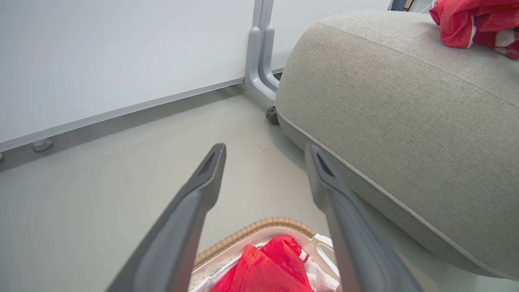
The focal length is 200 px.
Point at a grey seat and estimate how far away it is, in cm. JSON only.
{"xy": [405, 122], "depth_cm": 29.9}
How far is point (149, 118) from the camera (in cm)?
56.4
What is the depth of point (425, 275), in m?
0.375
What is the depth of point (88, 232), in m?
0.332
